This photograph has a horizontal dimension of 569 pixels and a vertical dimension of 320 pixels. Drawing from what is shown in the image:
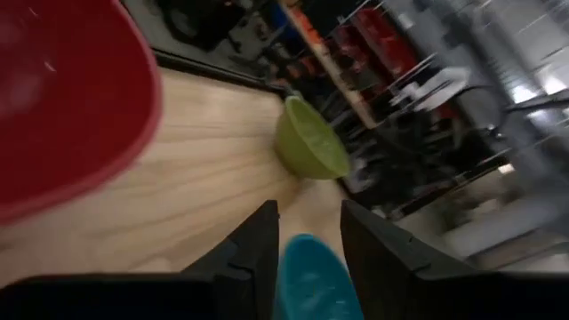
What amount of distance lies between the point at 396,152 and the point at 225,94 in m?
0.331

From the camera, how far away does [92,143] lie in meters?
0.191

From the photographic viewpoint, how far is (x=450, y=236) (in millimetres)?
4700

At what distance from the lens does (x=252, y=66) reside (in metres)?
3.389

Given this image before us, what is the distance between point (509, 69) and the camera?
3.505m

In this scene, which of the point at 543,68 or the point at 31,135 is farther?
the point at 543,68

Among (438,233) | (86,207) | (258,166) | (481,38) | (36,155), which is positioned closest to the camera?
(36,155)

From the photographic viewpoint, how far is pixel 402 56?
3.541m

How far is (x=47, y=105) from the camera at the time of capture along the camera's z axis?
219mm

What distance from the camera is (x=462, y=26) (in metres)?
3.618

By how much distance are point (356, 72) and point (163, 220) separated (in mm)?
3051

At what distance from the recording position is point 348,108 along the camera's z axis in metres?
3.176

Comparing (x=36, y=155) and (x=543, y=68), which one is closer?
(x=36, y=155)

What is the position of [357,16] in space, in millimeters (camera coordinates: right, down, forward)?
(908, -1865, 3643)

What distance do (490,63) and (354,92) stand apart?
1958mm

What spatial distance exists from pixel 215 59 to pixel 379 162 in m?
2.591

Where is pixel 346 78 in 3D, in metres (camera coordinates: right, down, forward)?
(0.632, -0.890, 3.038)
